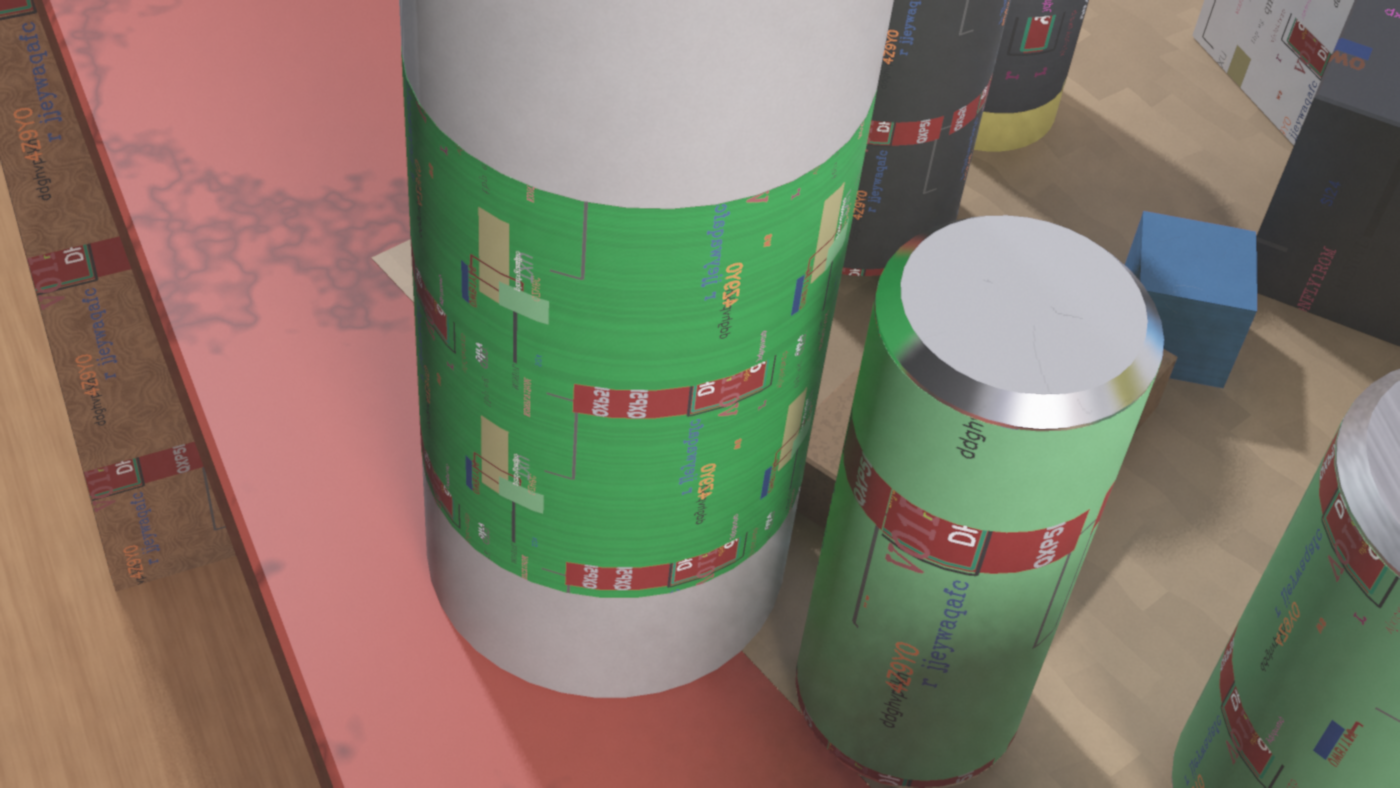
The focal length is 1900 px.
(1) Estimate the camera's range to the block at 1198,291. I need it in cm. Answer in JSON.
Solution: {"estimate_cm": 49.8}
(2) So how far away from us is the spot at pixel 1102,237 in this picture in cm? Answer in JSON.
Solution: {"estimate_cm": 55.4}
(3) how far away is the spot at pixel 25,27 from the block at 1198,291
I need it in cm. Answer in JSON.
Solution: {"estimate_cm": 78.6}
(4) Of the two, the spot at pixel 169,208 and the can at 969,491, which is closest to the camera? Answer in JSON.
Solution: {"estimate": "can at 969,491"}
